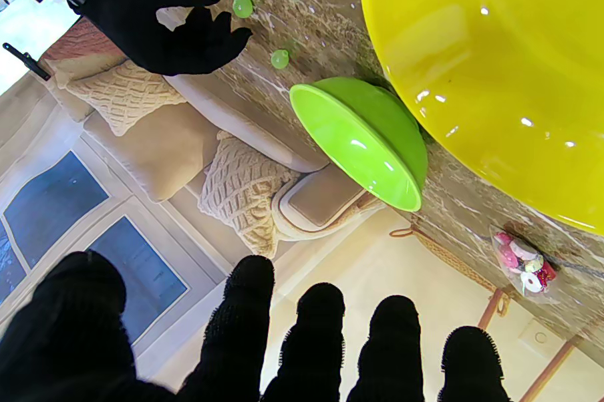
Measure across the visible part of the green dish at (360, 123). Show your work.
Physical size ≈ 10.8 cm
Opposite edges: (317, 82), (422, 187)
Apparent size = √((422 - 317)² + (187 - 82)²) = 148 px
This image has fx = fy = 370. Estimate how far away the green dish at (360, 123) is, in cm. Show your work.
Distance = focal length · physical size / apparent size = 370 · 10.8 / 148 = 27.0 cm
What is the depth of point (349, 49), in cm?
27.8
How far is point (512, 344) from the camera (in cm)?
50.3
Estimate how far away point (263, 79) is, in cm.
49.2
